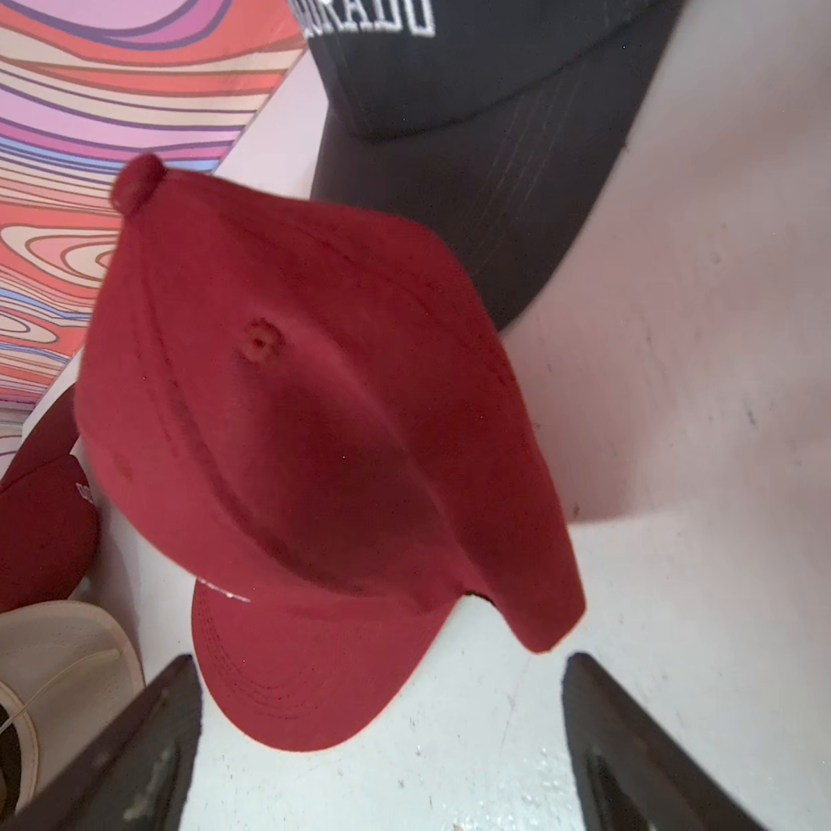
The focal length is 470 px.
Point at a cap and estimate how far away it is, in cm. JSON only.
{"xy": [305, 420], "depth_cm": 10.0}
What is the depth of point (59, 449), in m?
0.424
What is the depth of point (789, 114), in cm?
12.4
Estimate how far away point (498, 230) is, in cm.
16.6
